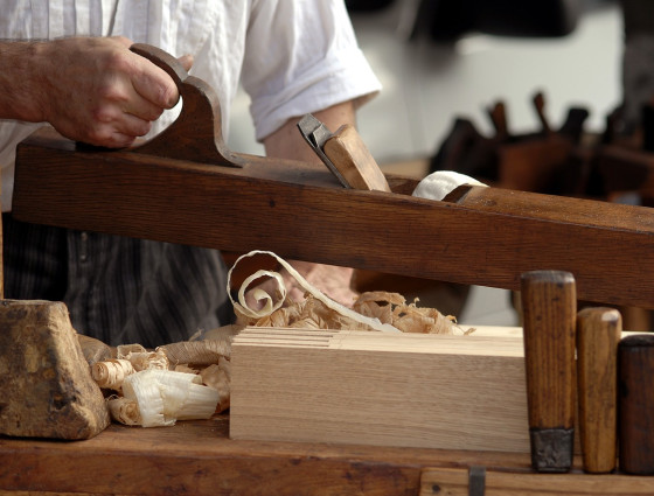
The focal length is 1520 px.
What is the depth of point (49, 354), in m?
1.22
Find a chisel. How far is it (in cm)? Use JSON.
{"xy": [549, 367], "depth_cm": 116.8}
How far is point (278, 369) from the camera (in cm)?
123.5
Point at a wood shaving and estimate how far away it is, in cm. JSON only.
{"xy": [282, 298], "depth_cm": 136.6}
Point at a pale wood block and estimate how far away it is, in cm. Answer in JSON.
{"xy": [380, 389], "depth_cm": 122.8}
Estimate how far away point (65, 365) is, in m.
1.23
